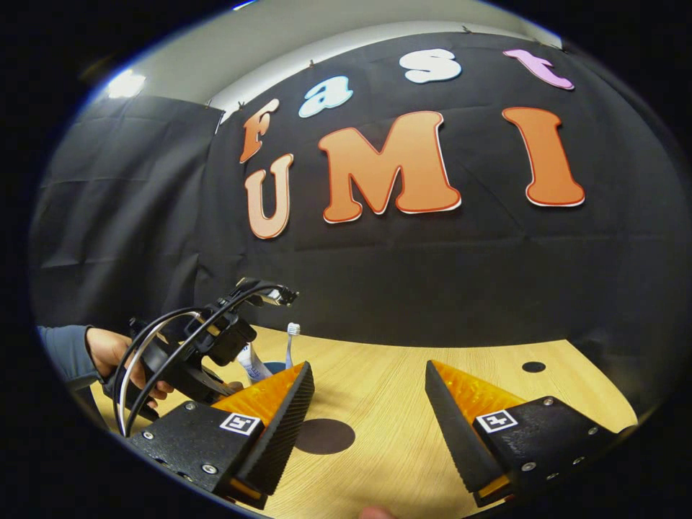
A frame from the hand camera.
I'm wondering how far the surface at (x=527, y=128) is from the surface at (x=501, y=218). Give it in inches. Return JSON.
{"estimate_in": 10.9}
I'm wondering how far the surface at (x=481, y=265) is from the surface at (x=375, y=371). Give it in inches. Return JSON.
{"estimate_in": 13.5}
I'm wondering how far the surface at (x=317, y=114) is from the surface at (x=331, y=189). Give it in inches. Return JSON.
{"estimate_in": 13.5}
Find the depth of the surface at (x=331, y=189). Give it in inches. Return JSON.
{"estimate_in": 24.2}
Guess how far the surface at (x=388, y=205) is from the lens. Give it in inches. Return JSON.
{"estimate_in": 21.0}
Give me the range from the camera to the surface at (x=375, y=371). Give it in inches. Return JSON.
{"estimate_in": 17.0}
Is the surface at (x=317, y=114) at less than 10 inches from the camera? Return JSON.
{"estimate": false}
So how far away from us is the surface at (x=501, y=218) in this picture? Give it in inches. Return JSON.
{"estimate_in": 15.8}
